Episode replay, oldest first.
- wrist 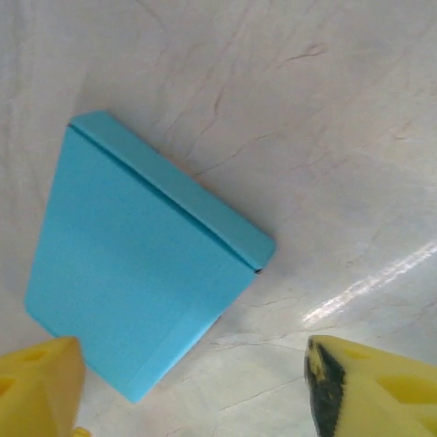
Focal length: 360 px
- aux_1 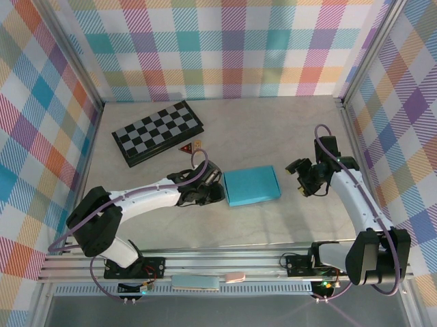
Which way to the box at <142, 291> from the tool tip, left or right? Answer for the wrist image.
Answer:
Left
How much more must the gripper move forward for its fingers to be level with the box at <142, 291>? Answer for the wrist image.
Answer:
11.1 centimeters
